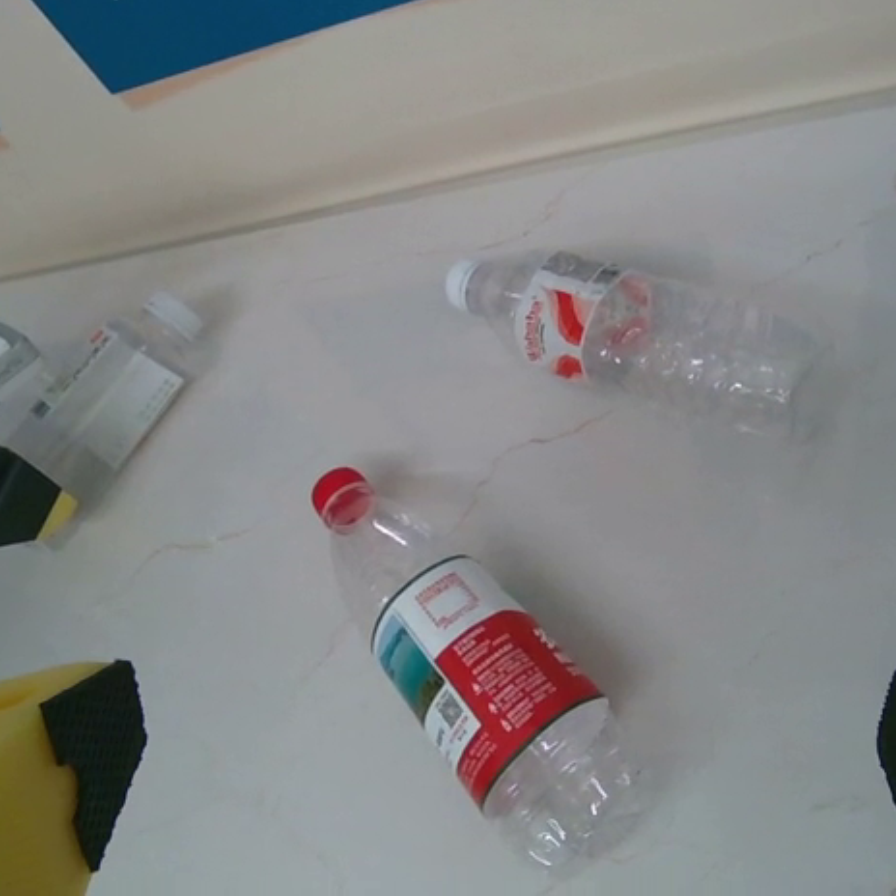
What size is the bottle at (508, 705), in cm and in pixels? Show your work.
Real span ≈ 22.4 cm
Opposite edges: (339, 469), (608, 846)
Span in the image = √((608 − 339)² + (846 − 469)²) = 463 px
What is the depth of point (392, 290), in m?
0.542
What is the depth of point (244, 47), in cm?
53.3
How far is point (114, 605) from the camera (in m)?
0.475
